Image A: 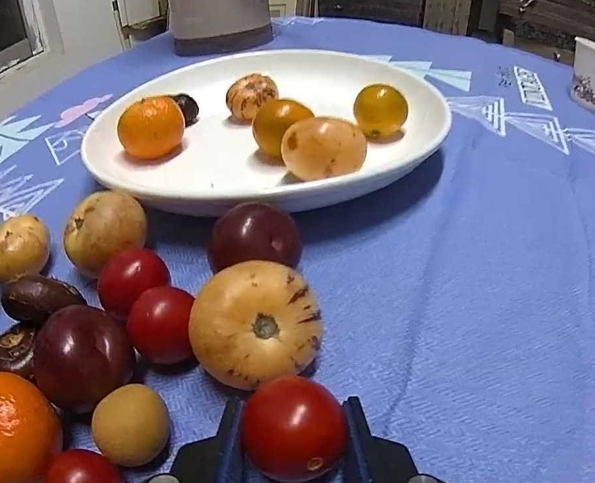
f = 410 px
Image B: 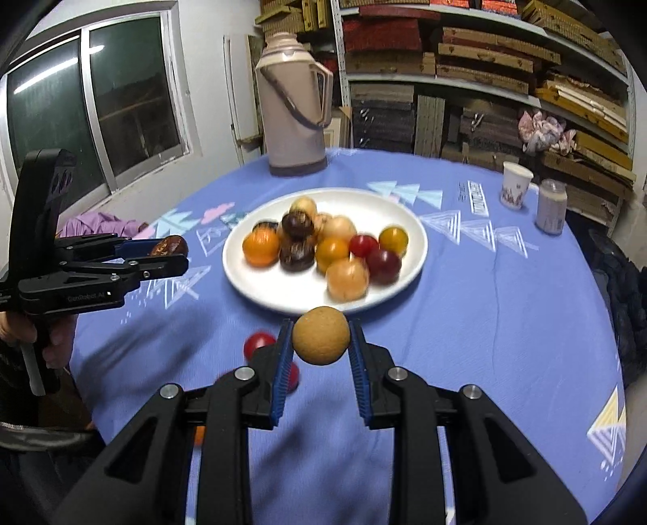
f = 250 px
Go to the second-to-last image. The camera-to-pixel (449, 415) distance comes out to 13 cm.
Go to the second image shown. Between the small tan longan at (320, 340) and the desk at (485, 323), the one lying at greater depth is the desk.
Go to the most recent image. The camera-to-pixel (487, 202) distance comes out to 42 cm.
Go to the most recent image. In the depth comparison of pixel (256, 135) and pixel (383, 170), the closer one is pixel (383, 170).
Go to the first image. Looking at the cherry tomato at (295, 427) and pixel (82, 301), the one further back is pixel (82, 301).
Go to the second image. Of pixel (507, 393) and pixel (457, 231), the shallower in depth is pixel (507, 393).
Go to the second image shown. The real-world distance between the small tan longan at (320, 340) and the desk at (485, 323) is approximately 21 cm.
